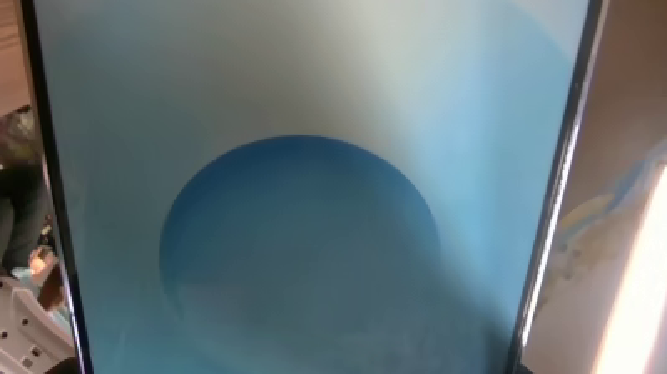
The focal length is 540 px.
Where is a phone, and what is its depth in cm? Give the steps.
Location: (311, 70)
Edge pixels: (54, 204), (557, 204)
Size in pixels = 557 - 54 = 503 px
Physical size ≈ 7.0 cm
Distance = focal length * physical size / size in pixels = 540 * 7.0 / 503 = 7.5 cm
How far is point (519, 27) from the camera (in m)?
0.07
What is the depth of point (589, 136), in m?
0.87
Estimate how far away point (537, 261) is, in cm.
7.9
